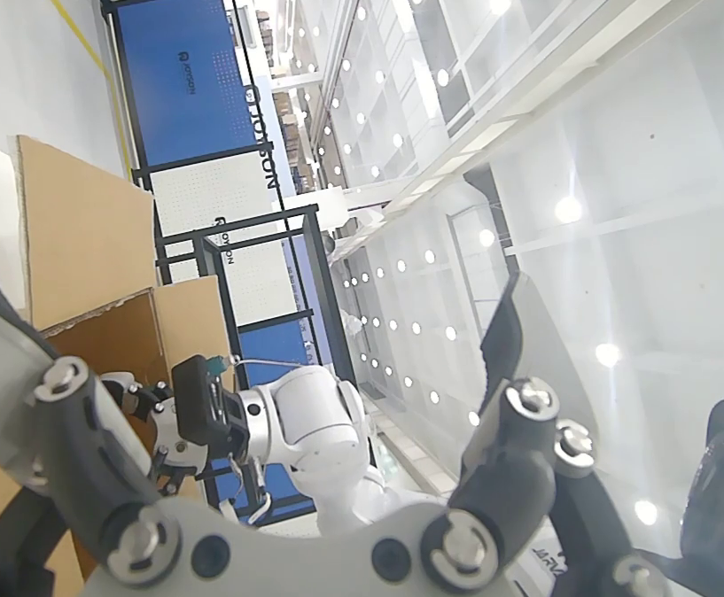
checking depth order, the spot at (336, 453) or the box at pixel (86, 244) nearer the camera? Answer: the box at pixel (86, 244)
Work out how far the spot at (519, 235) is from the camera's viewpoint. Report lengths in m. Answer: 5.403 metres
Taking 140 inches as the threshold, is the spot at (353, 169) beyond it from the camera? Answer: yes
